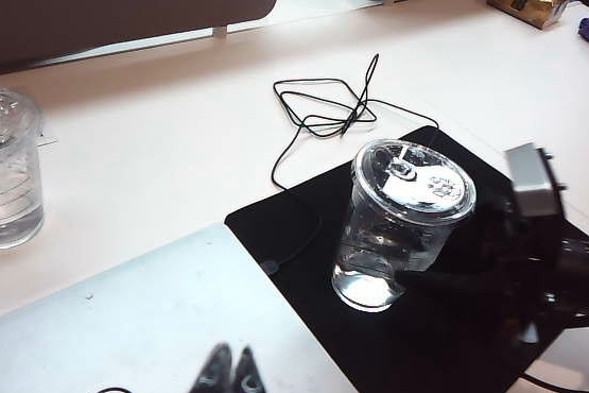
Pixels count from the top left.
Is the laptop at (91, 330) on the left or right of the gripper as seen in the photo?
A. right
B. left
B.

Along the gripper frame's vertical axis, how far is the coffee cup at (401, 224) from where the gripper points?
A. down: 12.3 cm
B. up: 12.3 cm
A.

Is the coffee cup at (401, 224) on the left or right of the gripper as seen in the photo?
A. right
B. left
A.

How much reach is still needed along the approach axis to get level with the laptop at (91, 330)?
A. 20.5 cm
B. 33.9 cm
A.

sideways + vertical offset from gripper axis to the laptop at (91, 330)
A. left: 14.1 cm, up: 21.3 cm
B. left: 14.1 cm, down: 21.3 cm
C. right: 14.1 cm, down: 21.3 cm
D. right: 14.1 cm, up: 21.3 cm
B.

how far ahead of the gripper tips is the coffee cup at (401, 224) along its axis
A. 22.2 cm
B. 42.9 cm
A.

